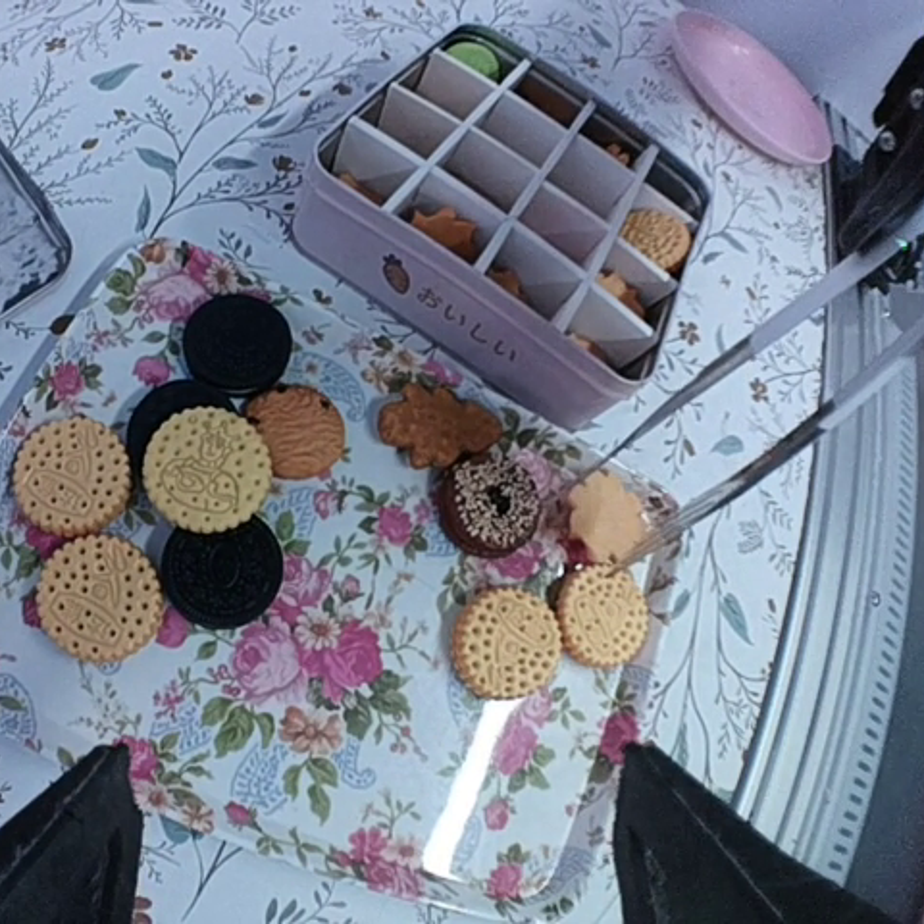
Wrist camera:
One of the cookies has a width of 4.8 centimeters.
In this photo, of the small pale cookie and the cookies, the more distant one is the small pale cookie.
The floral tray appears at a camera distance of 23.7 centimeters.
